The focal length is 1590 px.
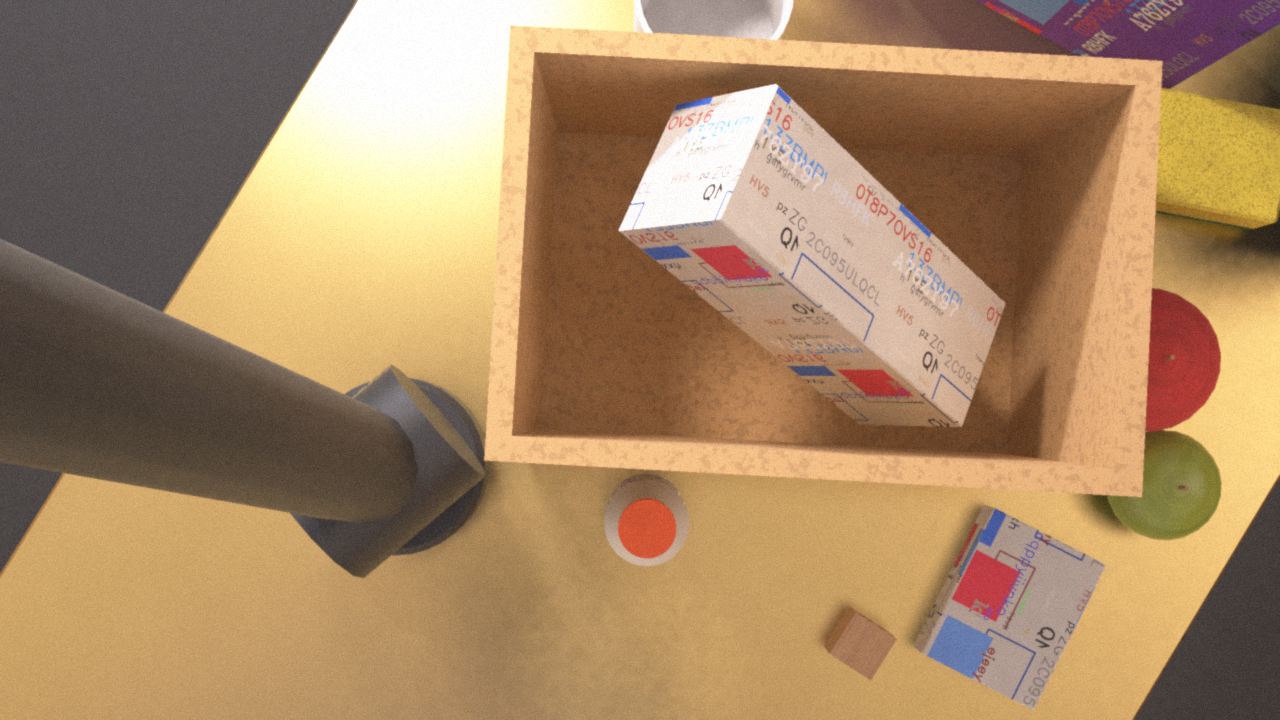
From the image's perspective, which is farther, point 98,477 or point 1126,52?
point 1126,52

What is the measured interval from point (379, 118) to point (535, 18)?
111mm

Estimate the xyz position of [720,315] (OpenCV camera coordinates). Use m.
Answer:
(0.048, -0.026, 0.944)

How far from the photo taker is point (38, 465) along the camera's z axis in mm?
473

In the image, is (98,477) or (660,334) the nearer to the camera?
(98,477)

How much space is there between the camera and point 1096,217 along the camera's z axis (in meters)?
0.782

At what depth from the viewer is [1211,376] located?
88.2cm

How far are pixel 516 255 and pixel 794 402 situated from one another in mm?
271

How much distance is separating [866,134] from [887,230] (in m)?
0.150

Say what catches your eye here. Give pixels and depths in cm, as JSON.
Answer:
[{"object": "box", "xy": [1009, 606], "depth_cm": 91.5}]

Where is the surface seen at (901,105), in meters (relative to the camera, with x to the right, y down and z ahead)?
(0.133, -0.129, 0.808)

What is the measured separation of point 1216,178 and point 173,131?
3.824 ft

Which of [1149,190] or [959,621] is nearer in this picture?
[1149,190]

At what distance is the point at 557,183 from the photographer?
0.946 meters

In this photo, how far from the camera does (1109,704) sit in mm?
941

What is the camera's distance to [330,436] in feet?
2.183

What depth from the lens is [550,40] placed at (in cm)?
73.0

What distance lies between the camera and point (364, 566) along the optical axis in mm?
830
